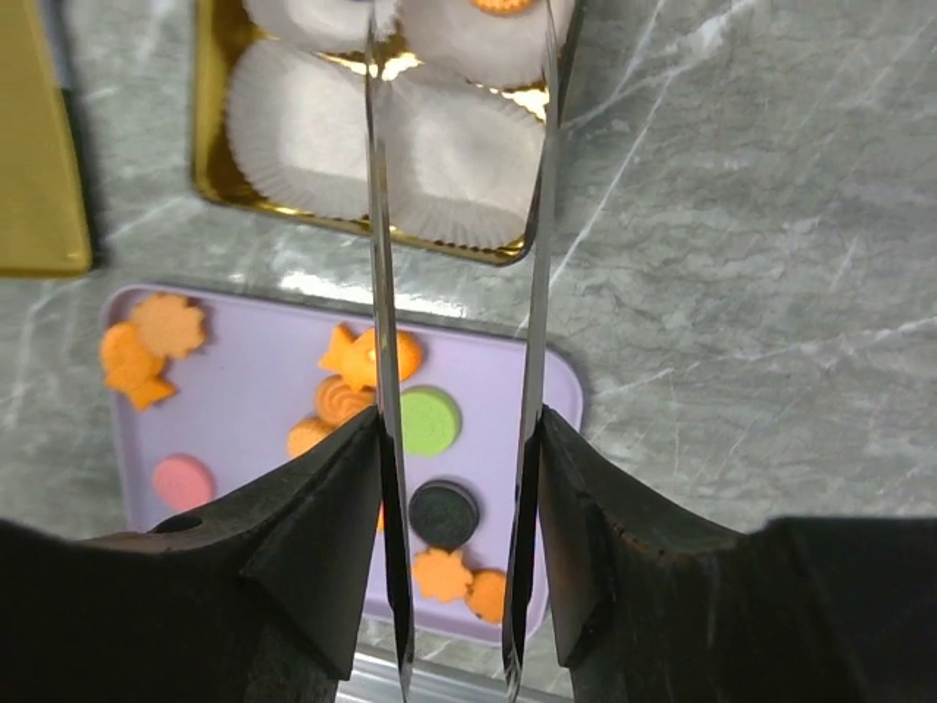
Input: If the arms must not cross, with one working from the image's left and the other from its right, which object goes to the left arm, the pink disc or the orange cookie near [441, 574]?
Output: the pink disc
Input: Suppose two grippers wait at opposite side edges of the image. Which one, left or right, has the shorter reach to the pink disc?
Output: left
Input: If you stood in front of the camera looking at it, would the purple tray near [265, 347] be on your left?
Output: no
